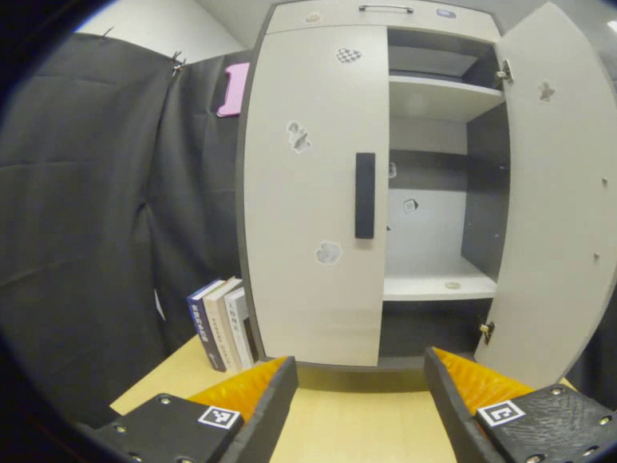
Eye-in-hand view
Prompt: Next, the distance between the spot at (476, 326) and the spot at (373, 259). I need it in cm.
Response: 36.7

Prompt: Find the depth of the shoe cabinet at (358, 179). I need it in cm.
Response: 38.2

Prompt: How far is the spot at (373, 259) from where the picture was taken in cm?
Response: 43.8

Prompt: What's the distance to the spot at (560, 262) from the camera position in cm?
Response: 21.4

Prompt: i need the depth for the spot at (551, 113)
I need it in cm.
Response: 19.7

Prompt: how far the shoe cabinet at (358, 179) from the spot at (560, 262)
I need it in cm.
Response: 33.8

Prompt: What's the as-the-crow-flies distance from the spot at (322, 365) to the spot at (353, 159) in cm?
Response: 50.4

